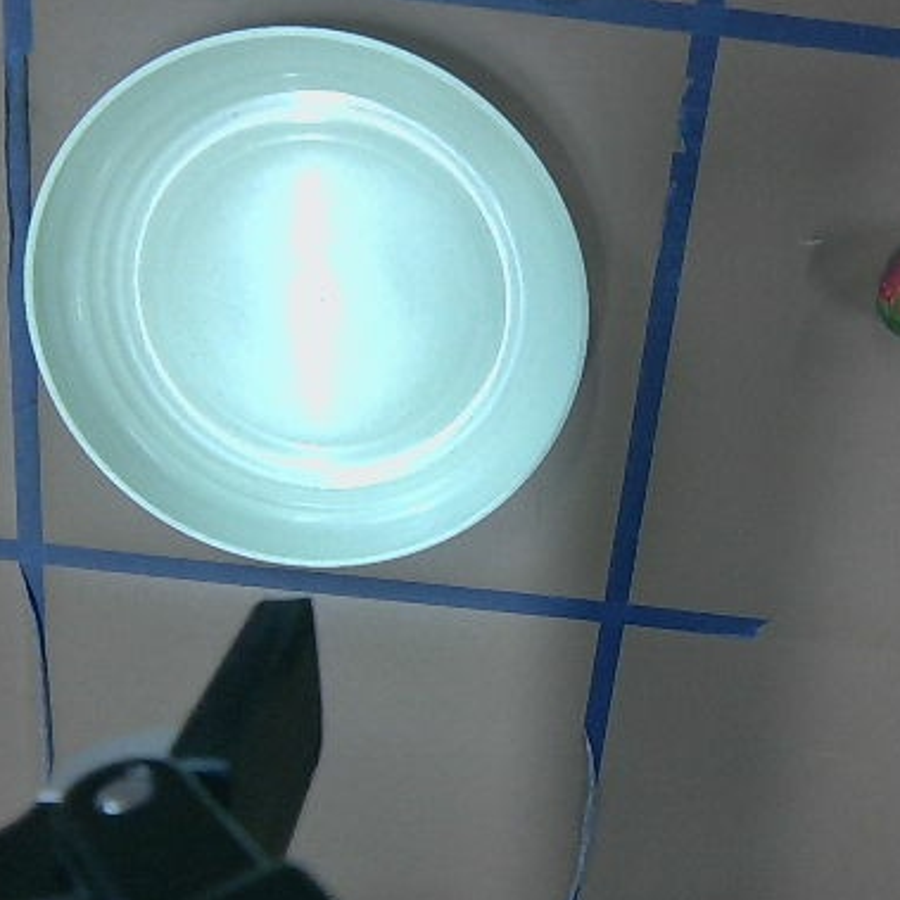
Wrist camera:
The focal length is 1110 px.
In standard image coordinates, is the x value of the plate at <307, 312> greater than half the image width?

No.

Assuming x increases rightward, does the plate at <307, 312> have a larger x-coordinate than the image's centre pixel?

No.

